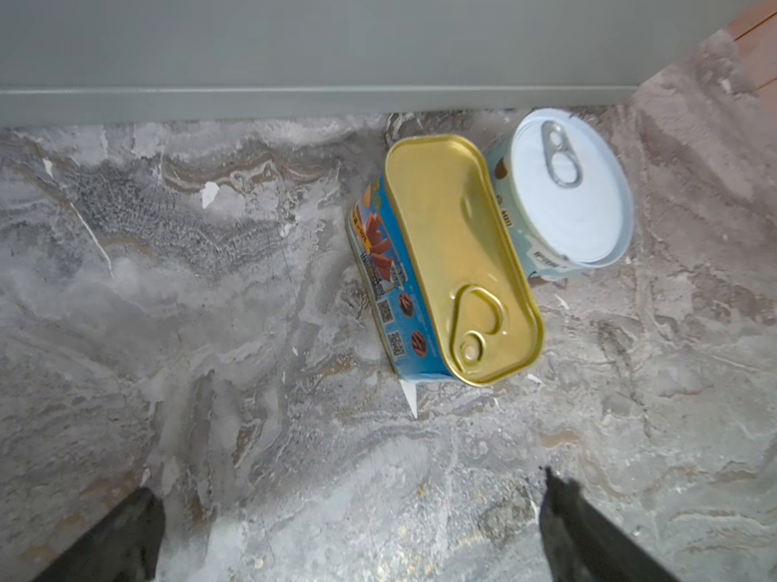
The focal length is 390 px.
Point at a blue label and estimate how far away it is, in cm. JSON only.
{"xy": [402, 319], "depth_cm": 17.4}
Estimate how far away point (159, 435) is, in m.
0.151
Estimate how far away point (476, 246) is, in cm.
16.9
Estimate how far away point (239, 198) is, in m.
0.185
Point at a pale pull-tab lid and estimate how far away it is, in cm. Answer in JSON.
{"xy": [479, 309], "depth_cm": 16.2}
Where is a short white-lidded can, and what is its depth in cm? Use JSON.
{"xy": [560, 182], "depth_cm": 18.1}
